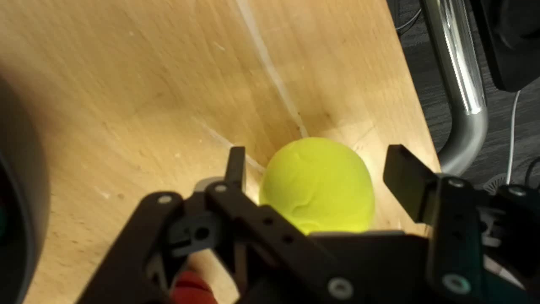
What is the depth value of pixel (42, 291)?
18.3 centimeters

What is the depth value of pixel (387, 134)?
19.6 centimeters

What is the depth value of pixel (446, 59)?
23.3 centimeters

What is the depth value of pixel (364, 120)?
18.9 centimeters

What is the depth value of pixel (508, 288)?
7.3 centimeters

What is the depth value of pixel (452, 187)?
10.6 centimeters

